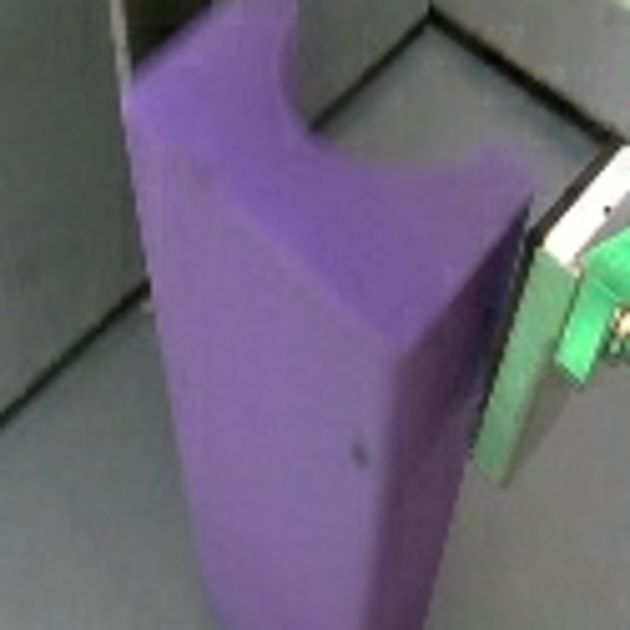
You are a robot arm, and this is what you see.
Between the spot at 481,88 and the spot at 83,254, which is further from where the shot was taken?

The spot at 481,88

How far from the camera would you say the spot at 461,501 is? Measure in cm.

26.4 cm

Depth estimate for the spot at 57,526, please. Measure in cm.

25.5 cm

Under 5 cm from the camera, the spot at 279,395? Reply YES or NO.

NO

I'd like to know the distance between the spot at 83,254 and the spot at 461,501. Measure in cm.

14.8 cm

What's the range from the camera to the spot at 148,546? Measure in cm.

25.3 cm

